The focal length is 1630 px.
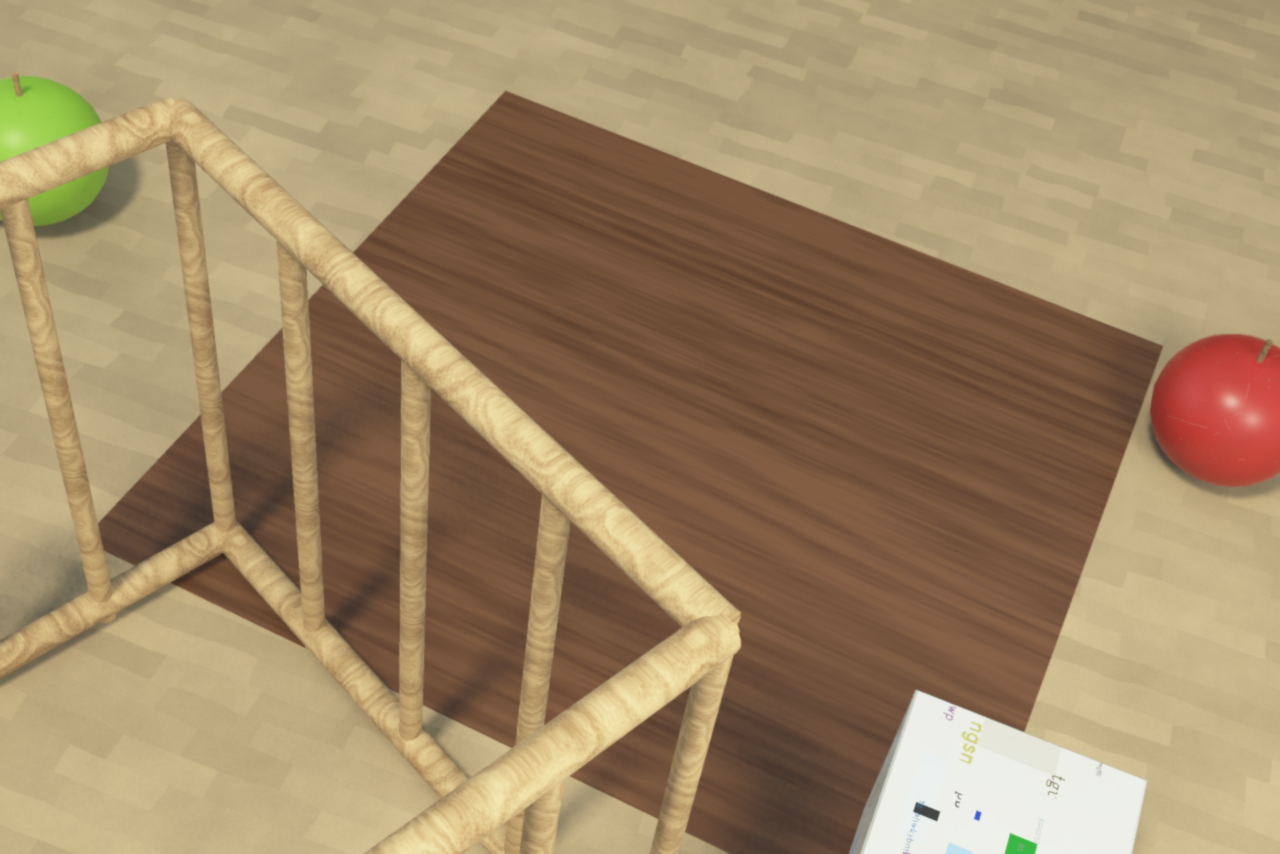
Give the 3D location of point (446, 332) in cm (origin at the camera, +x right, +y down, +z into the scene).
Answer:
(-7.7, -3.8, 64.8)

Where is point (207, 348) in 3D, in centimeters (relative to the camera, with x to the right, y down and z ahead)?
(-13.0, -2.4, 49.0)

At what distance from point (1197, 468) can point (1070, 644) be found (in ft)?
0.308

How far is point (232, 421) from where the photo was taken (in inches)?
23.81

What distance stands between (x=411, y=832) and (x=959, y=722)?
21.8 centimetres

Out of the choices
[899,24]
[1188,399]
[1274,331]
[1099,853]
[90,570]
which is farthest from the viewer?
[899,24]

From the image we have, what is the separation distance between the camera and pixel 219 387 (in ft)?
1.662

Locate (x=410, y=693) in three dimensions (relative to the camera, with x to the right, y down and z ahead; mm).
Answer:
(-69, 80, 491)

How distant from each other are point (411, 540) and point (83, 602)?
0.511 feet

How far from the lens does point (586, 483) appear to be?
355 mm

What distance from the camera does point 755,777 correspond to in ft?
1.736

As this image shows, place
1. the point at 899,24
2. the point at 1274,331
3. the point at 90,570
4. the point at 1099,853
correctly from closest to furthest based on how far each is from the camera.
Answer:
the point at 1099,853, the point at 90,570, the point at 1274,331, the point at 899,24

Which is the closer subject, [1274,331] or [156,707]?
[156,707]

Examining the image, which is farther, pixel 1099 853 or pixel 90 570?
pixel 90 570

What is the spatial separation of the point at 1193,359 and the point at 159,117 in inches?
15.40

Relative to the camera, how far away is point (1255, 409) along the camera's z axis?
1.970 feet

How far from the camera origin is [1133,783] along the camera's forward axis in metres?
0.460

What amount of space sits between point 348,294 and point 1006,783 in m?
0.227

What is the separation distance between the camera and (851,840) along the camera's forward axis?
518 mm

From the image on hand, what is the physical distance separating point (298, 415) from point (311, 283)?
214 millimetres

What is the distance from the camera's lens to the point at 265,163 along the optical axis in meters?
0.705

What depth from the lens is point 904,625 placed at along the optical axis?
57.7 cm
